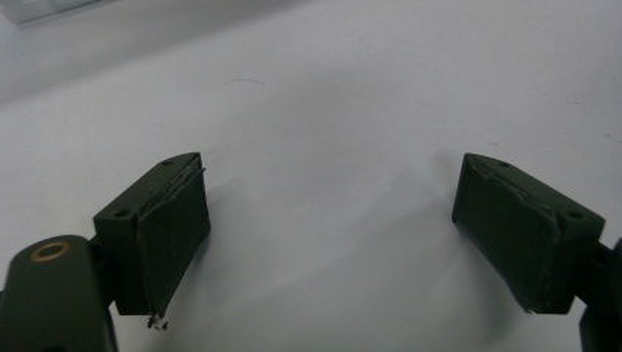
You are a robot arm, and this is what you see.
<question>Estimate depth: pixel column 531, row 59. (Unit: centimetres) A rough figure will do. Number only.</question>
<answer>14</answer>
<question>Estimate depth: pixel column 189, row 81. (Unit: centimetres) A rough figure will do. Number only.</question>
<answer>13</answer>
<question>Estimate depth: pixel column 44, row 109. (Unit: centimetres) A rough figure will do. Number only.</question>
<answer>12</answer>
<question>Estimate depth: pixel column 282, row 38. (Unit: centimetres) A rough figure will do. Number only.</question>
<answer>14</answer>
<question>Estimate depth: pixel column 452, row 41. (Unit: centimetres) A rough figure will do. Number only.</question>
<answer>14</answer>
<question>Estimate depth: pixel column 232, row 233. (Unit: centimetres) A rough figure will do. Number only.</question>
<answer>10</answer>
